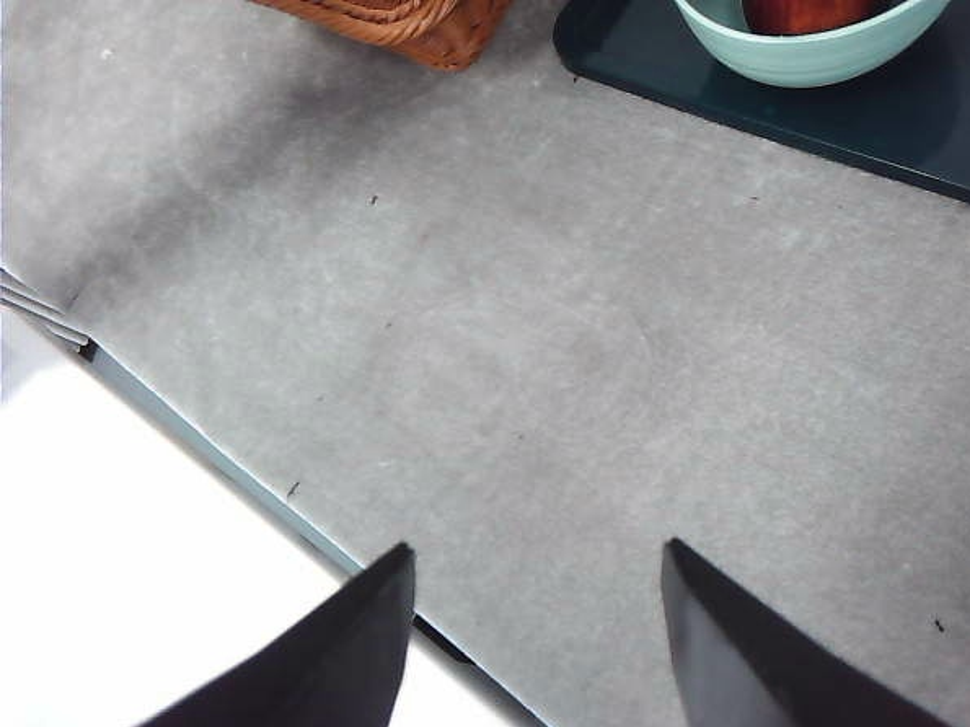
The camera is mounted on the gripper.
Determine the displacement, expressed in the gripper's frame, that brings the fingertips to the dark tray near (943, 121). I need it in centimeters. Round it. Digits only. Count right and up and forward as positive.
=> (+16, +7, +21)
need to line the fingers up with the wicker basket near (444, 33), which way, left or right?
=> left
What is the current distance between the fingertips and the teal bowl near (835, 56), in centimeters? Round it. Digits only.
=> 24
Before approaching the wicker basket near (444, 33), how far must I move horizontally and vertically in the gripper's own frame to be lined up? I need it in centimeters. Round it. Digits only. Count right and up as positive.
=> (-4, +10)
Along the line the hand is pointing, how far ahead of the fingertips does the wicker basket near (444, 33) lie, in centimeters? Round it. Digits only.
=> 30
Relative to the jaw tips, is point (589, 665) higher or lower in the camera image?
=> Lower
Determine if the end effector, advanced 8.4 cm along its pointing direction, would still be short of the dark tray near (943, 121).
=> Yes
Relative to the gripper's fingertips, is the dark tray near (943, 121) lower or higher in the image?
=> Higher
